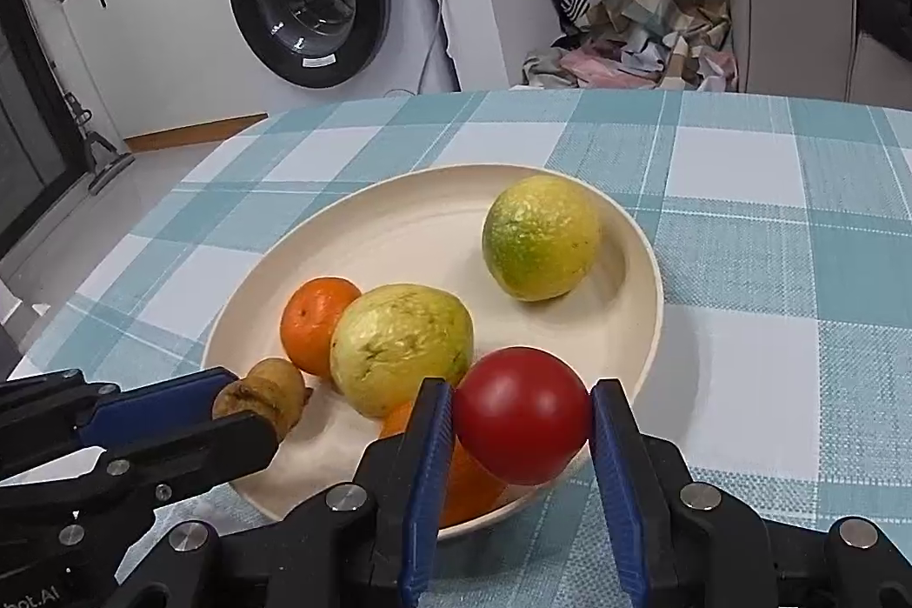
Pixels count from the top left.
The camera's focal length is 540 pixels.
How wide does the hand have to open to take the red tomato at [521, 409]? Use m.
0.029

What's the depth to the cream plate at [409, 228]? Use m.
0.280

So how far away from us is the red tomato at [521, 409] in this picture? Use m.
0.107

What distance separates the red tomato at [521, 409] from the cream plate at [409, 228]? Use m.
0.189

